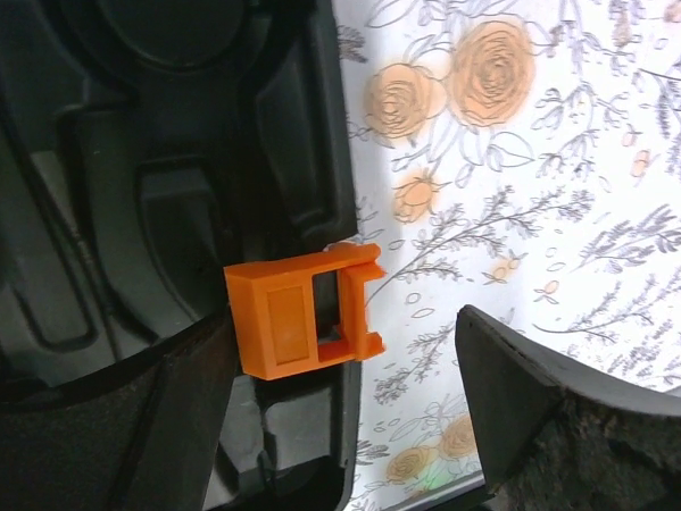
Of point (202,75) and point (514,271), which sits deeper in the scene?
point (514,271)
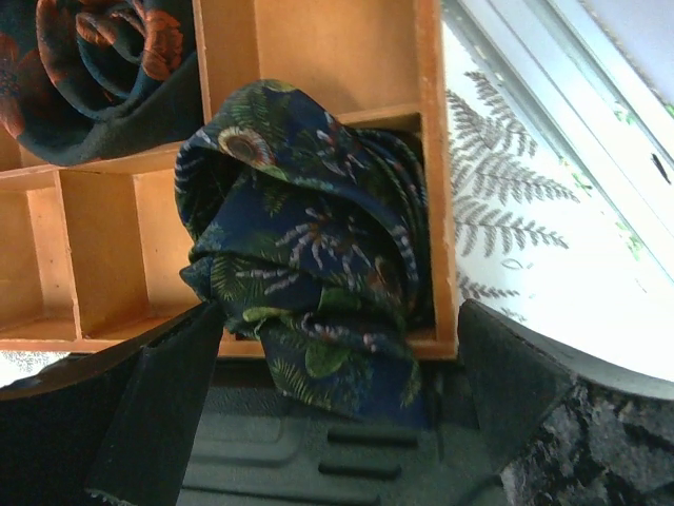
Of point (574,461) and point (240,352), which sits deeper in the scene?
point (240,352)
